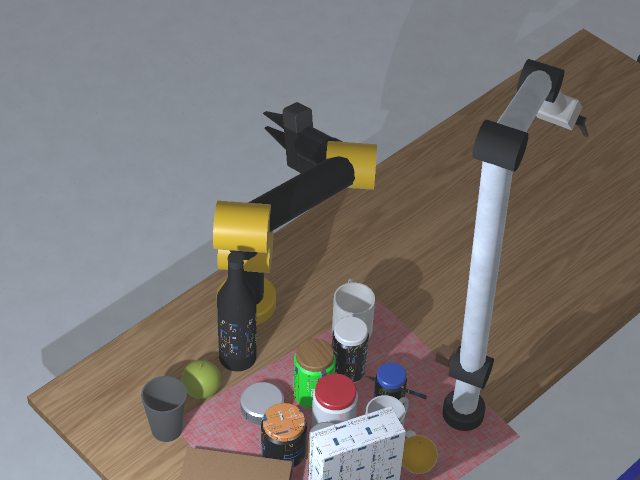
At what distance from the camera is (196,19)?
4.64m

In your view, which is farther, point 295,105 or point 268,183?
point 268,183

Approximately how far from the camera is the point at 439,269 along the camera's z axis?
304.3 cm

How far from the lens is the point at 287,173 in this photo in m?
4.17

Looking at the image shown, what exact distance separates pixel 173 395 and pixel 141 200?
1.44 metres

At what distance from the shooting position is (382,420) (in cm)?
250.9

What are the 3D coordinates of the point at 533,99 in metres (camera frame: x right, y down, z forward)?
(0.356, -0.235, 2.361)

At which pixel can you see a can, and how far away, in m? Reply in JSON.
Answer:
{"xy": [259, 400], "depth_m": 2.751}

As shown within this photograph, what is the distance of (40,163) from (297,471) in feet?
5.91

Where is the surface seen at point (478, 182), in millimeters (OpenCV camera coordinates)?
(362, -131, 3226)

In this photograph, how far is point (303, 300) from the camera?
9.753 feet

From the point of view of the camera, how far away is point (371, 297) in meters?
2.87

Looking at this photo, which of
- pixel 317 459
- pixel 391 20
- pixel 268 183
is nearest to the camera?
pixel 317 459

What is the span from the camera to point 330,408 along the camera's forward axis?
2.63m

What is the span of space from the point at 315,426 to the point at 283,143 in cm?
71.5

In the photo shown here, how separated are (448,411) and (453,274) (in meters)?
0.39

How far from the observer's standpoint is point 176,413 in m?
2.65

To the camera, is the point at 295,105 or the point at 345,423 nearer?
the point at 345,423
